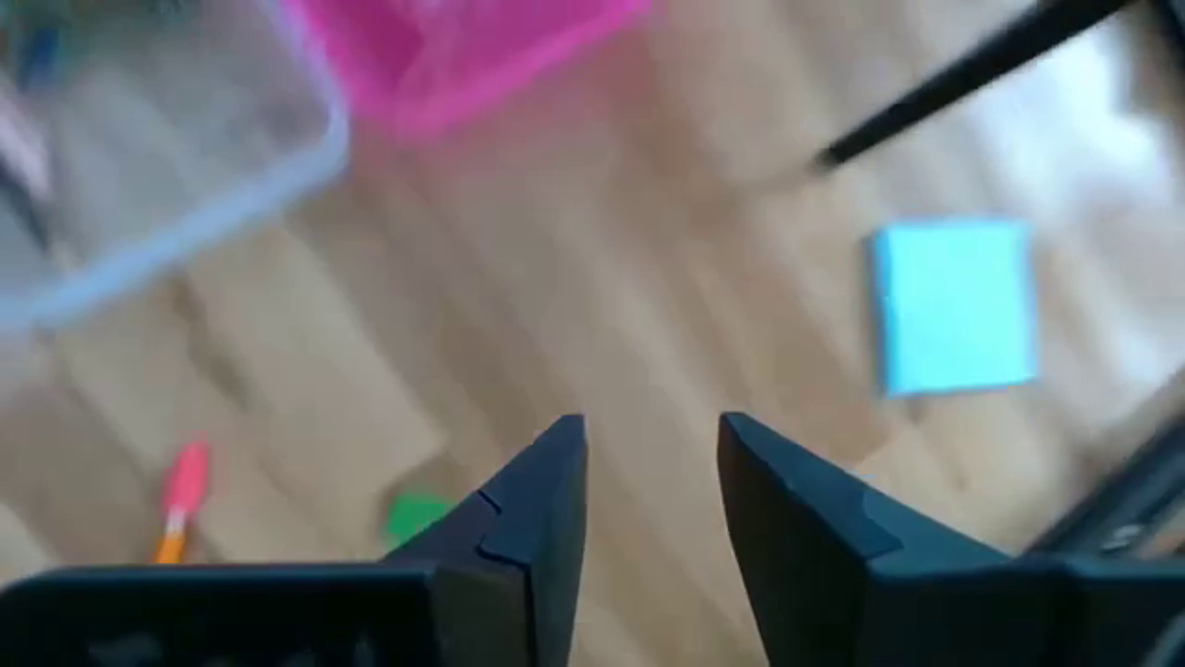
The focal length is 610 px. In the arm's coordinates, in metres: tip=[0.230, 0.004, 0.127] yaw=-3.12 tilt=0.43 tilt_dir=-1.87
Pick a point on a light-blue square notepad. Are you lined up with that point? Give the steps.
Light-blue square notepad: at (952, 269)
Going straight down, the gripper lands at: (578, 398)
Error right in the picture ≈ 0.177 m
Error up in the picture ≈ 0.060 m
Picture right, in the arm's axes = (cos(yaw), sin(yaw)) = (cos(-3.12), sin(-3.12)) = (-1.000, -0.022)
Picture up, in the arm's axes = (-sin(yaw), cos(yaw)) = (0.022, -1.000)
Move = error right × picture right + error up × picture up = 0.177 × (-1.000, -0.022) + 0.060 × (0.022, -1.000) = (-0.176, -0.064) m
New position = tip + move = (0.230, 0.004) + (-0.176, -0.064) = (0.054, -0.060) m
Distance to move = √((-0.176)² + (-0.064)²) = 0.187 m
Lined up (within 0.02 m)? 0.187 ≥ 0.02, so no
